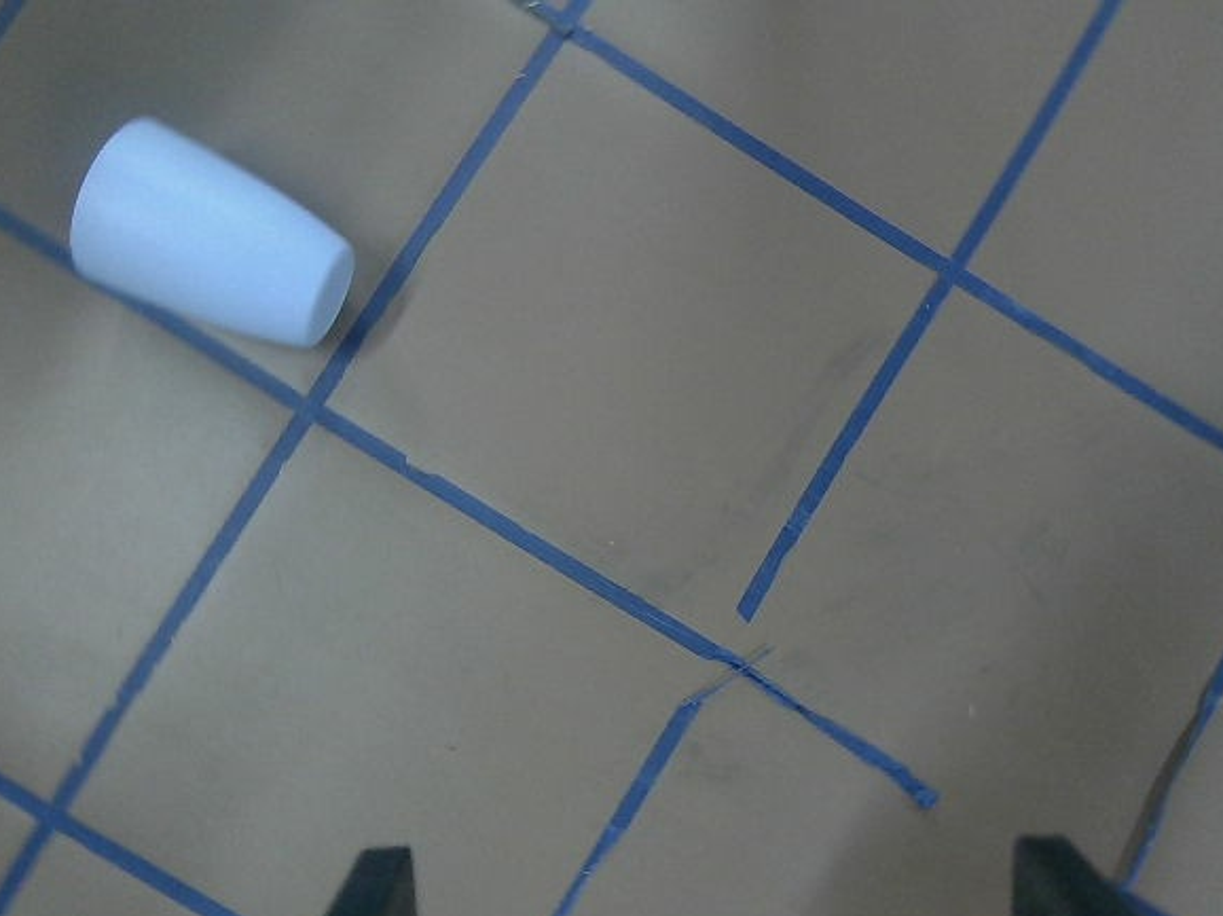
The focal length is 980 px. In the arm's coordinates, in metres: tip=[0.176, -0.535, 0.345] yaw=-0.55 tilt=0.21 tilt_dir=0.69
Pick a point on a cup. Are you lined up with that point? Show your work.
Cup: at (176, 227)
Going straight down, the gripper lands at: (620, 691)
Offset right in the image: about -0.195 m
Offset up in the image: about 0.213 m
Image right, in the arm's axes = (cos(yaw), sin(yaw)) = (cos(-0.55), sin(-0.55)) = (0.853, -0.523)
Image up, in the arm's axes = (-sin(yaw), cos(yaw)) = (0.523, 0.853)
Move = offset right * image right + offset up * image up = -0.195 * (0.853, -0.523) + 0.213 * (0.523, 0.853) = (-0.055, 0.284) m
New position = tip + move = (0.176, -0.535) + (-0.055, 0.284) = (0.121, -0.251) m
Distance to move = sqrt((-0.055)^2 + 0.284^2) = 0.289 m
Lined up (within 0.02 m)? 0.289 >= 0.02, so no
